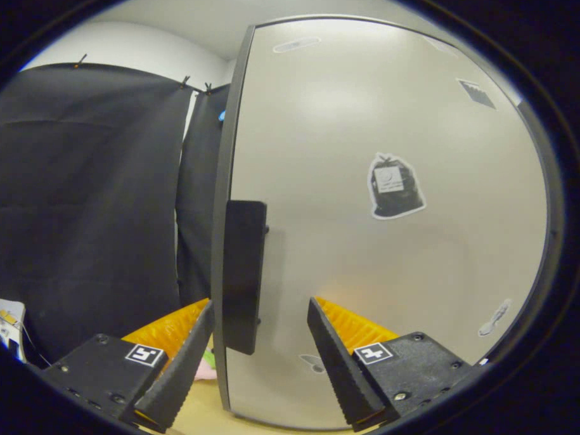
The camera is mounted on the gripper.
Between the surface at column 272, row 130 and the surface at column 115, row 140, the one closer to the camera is the surface at column 272, row 130.
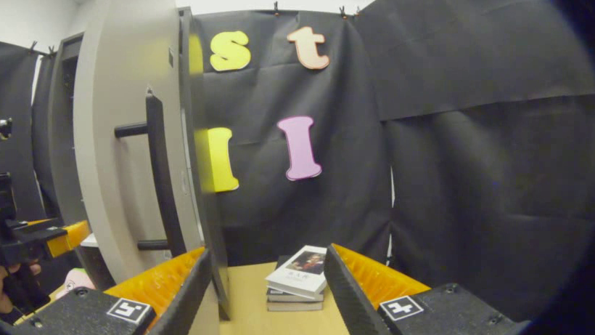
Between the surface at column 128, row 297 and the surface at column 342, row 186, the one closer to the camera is the surface at column 128, row 297.
